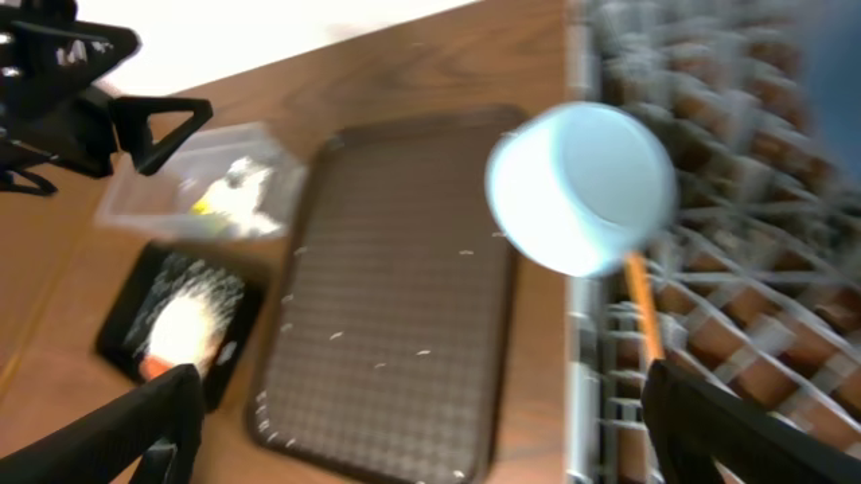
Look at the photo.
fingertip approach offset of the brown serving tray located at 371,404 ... 26.0 centimetres
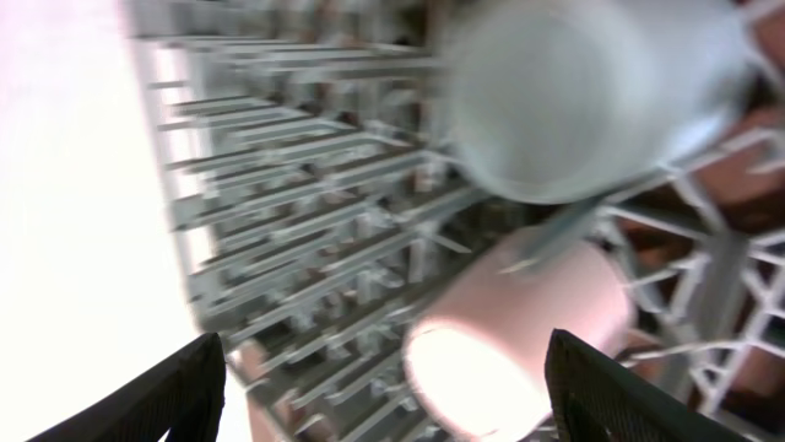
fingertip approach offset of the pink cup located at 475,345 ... 3.9 centimetres
